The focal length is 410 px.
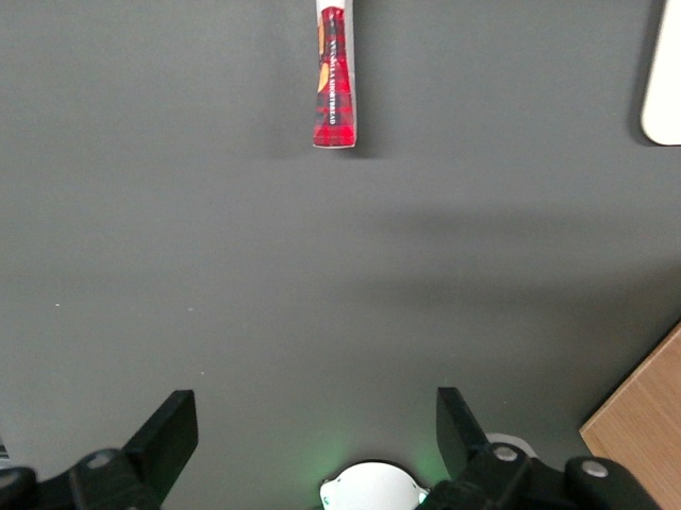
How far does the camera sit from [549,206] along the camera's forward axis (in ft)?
1.66

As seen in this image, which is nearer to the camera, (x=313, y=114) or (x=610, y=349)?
(x=313, y=114)

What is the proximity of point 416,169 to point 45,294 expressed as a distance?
22.68 inches

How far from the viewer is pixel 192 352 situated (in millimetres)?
634

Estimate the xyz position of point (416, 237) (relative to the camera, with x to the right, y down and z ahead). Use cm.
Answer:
(9.4, -3.0, 53.5)

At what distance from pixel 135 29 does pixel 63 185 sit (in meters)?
0.23

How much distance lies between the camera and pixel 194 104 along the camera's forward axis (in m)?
0.50

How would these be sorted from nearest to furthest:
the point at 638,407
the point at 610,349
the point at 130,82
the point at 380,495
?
the point at 130,82 → the point at 638,407 → the point at 610,349 → the point at 380,495

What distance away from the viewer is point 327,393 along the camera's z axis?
0.64 metres

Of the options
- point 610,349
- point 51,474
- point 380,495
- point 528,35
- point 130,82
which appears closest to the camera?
point 528,35

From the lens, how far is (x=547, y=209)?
0.51 meters

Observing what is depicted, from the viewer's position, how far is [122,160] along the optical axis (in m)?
0.53

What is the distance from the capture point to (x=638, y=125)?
46.4cm

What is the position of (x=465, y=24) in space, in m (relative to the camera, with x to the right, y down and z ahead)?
(0.132, -0.256, 0.444)

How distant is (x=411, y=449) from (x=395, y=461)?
0.121ft

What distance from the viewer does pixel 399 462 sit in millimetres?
676

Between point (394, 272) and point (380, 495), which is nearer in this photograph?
point (394, 272)

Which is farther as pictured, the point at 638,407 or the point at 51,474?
the point at 51,474

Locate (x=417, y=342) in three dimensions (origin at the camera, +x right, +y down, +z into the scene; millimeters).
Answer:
(106, 118, 591)

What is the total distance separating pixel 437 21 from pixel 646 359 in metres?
0.51

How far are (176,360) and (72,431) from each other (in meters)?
0.27

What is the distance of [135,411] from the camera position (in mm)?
688

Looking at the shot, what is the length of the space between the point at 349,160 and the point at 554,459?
56.0cm
